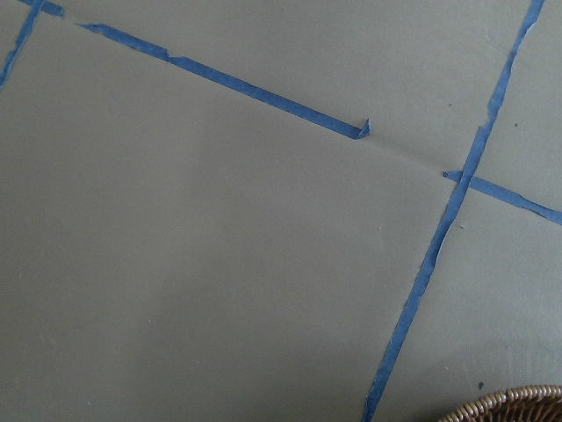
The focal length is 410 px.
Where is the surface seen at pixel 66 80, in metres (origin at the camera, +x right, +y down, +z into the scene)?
(-0.186, -0.111, 0.350)

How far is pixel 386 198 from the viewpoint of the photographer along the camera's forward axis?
330 millimetres

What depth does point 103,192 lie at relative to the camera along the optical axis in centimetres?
34.1

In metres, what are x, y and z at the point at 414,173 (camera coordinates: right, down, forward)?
(0.108, -0.029, 0.331)

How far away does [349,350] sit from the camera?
0.322 metres

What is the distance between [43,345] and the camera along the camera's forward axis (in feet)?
1.097

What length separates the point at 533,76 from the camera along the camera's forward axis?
333 millimetres

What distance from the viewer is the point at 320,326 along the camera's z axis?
12.79 inches

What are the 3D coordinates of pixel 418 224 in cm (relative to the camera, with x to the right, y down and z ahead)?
(11.0, 1.2, 32.7)

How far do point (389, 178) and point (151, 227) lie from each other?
0.200 meters

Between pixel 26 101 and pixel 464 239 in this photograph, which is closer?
pixel 464 239

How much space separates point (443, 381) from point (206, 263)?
209 mm

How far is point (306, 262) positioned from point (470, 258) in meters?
0.130

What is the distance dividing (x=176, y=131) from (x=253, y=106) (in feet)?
0.224

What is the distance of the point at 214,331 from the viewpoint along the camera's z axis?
329mm

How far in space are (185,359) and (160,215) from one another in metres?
0.118

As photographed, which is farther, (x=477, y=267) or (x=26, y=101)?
(x=26, y=101)

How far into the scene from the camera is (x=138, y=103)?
1.134 feet

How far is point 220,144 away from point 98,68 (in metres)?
0.127

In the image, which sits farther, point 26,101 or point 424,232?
point 26,101

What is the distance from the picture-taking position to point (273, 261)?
33.1 centimetres
